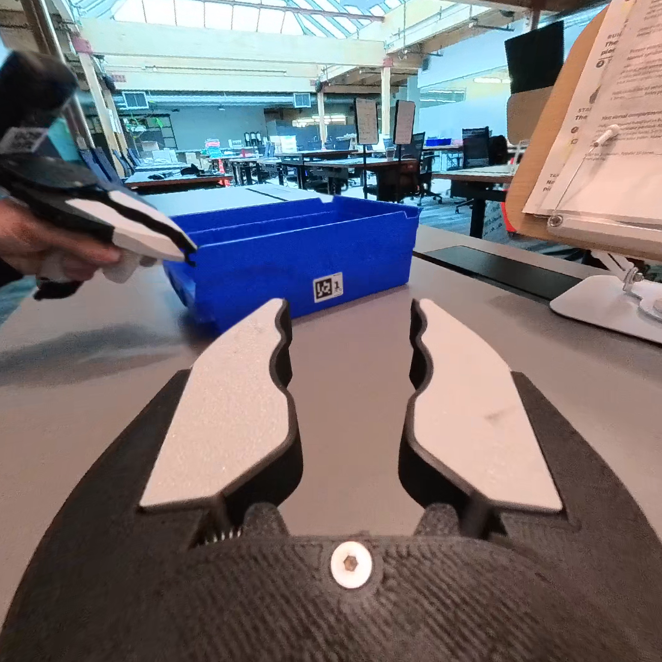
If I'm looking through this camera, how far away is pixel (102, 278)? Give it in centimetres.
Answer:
About 59.5 cm
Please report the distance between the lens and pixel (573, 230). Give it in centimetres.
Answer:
About 29.3 cm
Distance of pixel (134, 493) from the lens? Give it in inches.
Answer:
About 2.6 in
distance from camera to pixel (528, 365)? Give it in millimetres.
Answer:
About 290 mm
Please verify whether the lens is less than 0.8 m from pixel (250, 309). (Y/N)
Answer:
Y
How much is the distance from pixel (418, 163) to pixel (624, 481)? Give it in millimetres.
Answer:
About 3924 mm
